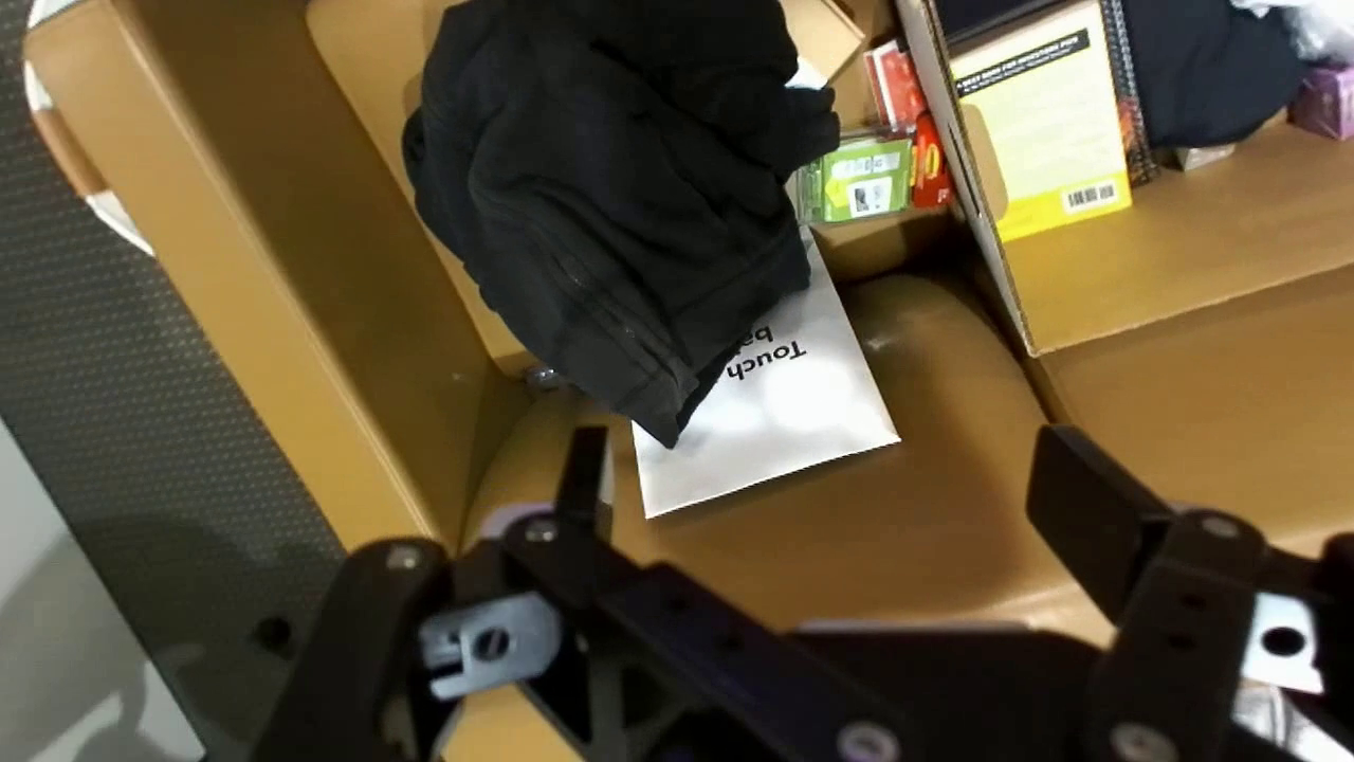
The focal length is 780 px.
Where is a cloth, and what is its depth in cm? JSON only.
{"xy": [624, 191], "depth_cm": 63.9}
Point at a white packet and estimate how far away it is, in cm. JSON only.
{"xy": [772, 423], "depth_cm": 69.6}
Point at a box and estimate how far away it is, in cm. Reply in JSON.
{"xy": [1217, 243], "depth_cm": 67.2}
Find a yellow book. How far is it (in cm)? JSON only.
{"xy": [1047, 127], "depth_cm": 72.3}
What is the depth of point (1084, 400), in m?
0.620
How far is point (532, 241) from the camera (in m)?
0.651
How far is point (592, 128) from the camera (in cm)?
61.6
